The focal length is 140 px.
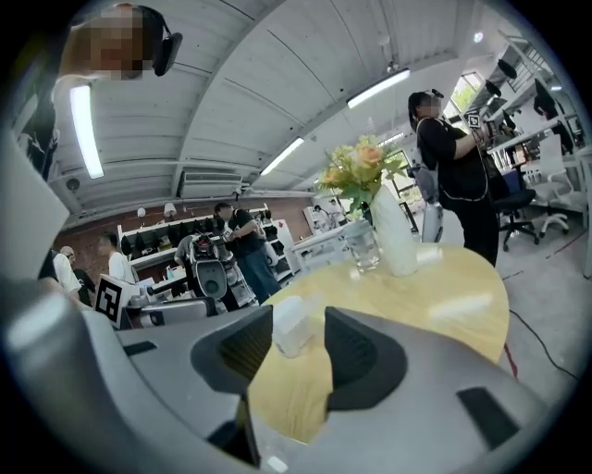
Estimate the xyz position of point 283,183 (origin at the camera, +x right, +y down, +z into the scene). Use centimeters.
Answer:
(-53.9, -190.1, 466.8)

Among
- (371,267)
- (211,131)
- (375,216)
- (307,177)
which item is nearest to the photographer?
(375,216)

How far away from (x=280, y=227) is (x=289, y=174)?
5.981ft

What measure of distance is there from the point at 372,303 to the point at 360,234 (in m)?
0.21

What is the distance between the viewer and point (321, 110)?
6.829ft

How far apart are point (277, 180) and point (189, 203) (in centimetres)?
266.9

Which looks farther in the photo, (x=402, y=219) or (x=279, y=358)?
(x=402, y=219)

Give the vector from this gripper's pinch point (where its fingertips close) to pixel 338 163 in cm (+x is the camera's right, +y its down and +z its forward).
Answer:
(8.2, -19.7, 13.8)

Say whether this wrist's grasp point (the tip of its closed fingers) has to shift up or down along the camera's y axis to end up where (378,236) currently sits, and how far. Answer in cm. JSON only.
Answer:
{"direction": "up", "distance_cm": 5.6}

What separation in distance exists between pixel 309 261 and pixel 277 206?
331.8 cm

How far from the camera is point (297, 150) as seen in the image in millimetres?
3201

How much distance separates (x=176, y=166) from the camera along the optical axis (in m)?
1.76

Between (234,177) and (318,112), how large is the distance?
7.324 feet

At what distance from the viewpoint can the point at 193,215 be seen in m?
2.30

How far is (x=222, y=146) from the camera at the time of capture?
2100 millimetres

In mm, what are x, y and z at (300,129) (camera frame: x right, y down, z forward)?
(25, -2245, 2442)

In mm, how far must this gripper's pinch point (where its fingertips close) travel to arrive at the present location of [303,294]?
333

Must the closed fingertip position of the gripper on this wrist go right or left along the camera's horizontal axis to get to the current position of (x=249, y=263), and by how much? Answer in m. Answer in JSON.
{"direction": "left", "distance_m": 0.619}

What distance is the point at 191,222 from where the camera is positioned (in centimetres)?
204.7

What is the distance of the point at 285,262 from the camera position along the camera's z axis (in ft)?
11.87

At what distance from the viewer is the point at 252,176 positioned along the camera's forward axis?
342.9 cm

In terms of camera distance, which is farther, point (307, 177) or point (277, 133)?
point (307, 177)

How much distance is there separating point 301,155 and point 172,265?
12.603 feet

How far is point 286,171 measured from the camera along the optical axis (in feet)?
13.32

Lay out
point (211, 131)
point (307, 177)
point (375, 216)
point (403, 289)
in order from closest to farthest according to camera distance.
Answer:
point (403, 289)
point (375, 216)
point (211, 131)
point (307, 177)

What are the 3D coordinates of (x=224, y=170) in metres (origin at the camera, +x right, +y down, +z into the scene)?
(-1.645, -1.485, 2.684)

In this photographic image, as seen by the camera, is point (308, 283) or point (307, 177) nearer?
point (308, 283)
